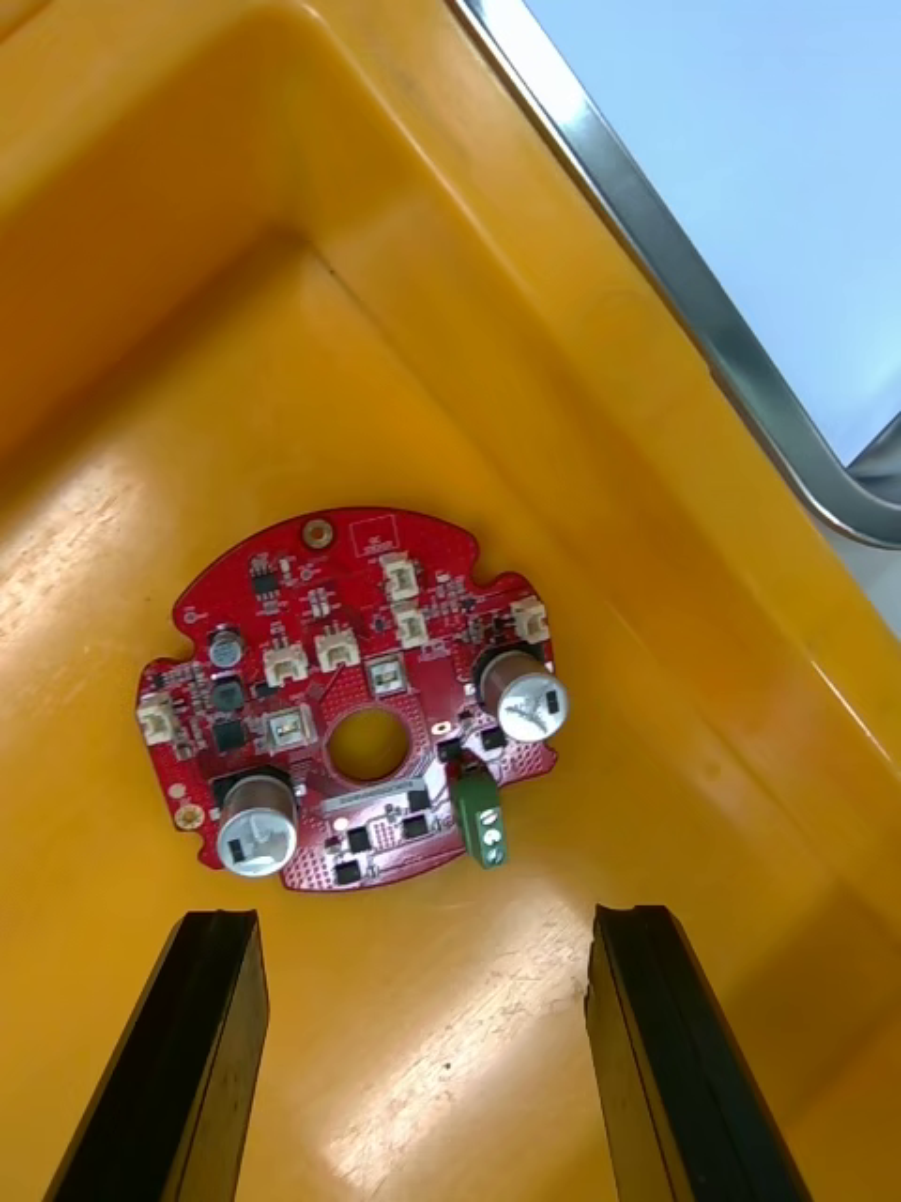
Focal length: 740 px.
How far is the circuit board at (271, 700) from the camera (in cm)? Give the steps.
Real span ≈ 7.3 cm
Edges: (137, 703), (479, 696)
Span in pixels = √((479 − 137)² + (703 − 696)²) = 342 px
Depth = focal length × real span / span in pixels = 740 × 7.3 / 342 = 15.8 cm
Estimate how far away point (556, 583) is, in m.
0.179
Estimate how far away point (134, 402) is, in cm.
15.7
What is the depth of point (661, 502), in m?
0.121
